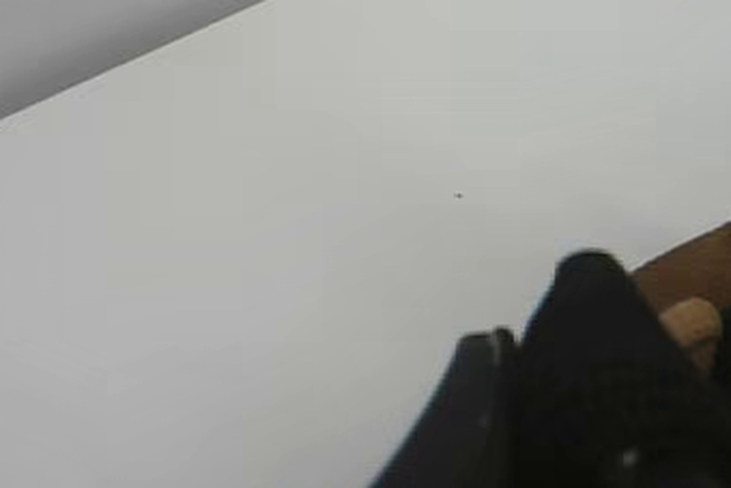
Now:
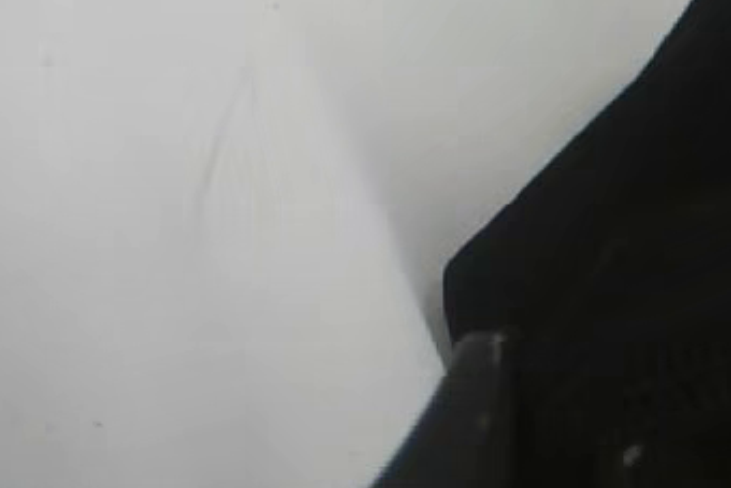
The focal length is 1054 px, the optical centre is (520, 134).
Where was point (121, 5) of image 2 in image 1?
out of view
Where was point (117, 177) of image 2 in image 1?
out of view
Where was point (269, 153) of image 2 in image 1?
out of view
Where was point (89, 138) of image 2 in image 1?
out of view
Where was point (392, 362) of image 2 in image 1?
out of view
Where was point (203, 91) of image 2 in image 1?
out of view
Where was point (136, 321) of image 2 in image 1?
out of view
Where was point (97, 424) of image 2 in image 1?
out of view
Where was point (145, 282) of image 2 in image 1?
out of view
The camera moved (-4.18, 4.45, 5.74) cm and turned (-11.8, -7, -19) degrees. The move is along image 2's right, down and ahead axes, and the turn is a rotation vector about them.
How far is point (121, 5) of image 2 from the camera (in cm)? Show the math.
Same point in image 1: out of view, so can't triangulate
Depth by eye ≈ 33.4 cm
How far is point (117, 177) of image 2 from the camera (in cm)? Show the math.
Same point in image 1: out of view, so can't triangulate
Depth by eye ≈ 30.2 cm
